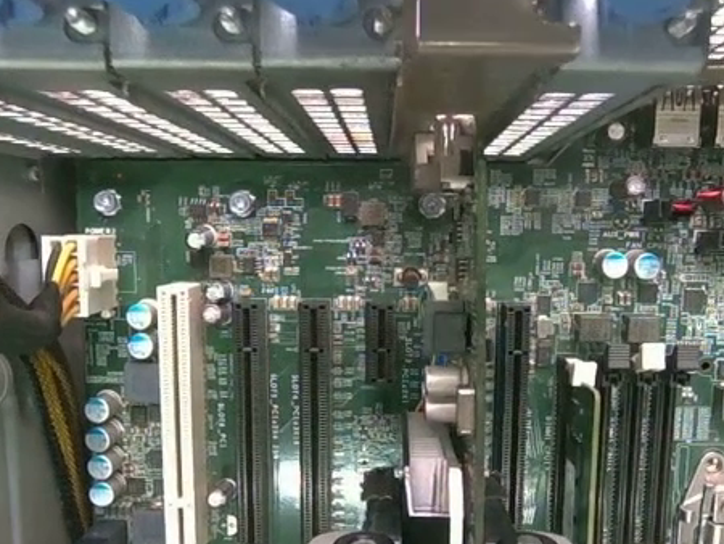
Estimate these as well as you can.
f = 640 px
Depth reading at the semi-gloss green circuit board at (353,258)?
about 20 cm
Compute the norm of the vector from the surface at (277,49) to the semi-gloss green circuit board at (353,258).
about 11 cm
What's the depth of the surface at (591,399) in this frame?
about 17 cm
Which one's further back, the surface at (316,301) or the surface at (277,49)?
the surface at (316,301)
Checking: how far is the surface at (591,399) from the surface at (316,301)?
about 9 cm
